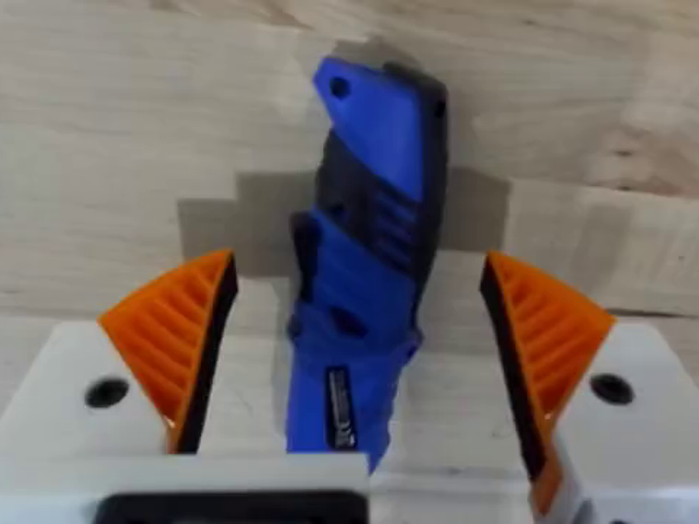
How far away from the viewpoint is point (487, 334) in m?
0.252

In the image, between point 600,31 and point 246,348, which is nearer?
point 600,31

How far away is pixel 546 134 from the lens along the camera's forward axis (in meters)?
0.204

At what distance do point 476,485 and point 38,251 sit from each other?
0.848 feet

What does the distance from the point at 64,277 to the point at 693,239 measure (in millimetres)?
272

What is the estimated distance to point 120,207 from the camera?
21.6cm

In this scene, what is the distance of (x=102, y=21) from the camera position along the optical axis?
0.595 ft

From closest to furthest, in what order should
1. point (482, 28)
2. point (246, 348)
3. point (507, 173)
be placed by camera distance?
point (482, 28), point (507, 173), point (246, 348)

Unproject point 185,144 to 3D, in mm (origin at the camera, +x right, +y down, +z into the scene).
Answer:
(-63, -45, 203)

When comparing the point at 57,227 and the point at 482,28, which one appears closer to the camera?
the point at 482,28

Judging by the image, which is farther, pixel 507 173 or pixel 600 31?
pixel 507 173

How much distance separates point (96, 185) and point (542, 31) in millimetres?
177

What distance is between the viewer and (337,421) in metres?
0.222

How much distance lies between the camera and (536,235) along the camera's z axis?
0.740 feet

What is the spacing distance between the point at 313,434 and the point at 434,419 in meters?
0.081

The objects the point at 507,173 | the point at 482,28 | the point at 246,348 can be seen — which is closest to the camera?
the point at 482,28

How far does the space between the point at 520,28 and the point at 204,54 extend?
11.1 cm

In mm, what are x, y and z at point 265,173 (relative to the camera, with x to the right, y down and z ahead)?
(-33, -35, 210)

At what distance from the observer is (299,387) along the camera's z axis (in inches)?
8.87

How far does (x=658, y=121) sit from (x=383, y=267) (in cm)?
12.0

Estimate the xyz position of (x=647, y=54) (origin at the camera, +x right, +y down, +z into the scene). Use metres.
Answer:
(0.107, -0.075, 0.190)

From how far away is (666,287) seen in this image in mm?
240

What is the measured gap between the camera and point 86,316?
9.54 inches
